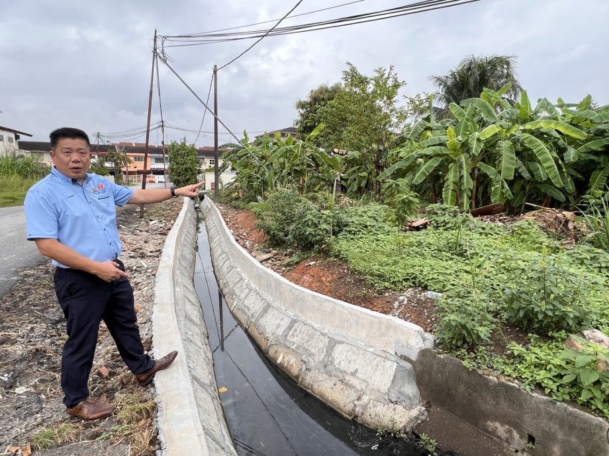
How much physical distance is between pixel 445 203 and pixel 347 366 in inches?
184

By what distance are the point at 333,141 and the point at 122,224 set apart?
282 inches

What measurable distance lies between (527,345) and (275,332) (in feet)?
9.60

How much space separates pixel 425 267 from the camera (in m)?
4.19

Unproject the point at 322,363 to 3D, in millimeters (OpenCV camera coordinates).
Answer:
(206, 1531, 3863)

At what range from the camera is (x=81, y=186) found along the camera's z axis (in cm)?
237

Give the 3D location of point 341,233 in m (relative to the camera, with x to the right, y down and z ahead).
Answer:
(0.60, 0.09, 5.60)

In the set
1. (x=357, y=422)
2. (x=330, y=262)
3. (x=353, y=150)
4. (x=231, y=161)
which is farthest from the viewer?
(x=231, y=161)

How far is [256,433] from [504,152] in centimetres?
657

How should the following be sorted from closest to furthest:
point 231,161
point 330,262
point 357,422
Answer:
point 357,422, point 330,262, point 231,161

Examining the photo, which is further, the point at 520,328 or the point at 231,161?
the point at 231,161

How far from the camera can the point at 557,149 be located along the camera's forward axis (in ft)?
23.9

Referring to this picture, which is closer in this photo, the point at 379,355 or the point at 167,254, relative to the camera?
the point at 379,355

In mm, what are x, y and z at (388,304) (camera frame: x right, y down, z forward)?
(939, 865, 3832)

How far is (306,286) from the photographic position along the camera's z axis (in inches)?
189

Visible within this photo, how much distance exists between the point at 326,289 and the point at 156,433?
103 inches

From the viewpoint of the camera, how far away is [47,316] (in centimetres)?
411

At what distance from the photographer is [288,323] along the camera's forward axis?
4.54 metres

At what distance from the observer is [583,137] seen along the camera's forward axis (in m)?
6.62

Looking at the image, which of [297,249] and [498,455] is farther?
[297,249]

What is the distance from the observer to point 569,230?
5355mm

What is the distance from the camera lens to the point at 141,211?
1242 centimetres

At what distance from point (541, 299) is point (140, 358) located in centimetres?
336
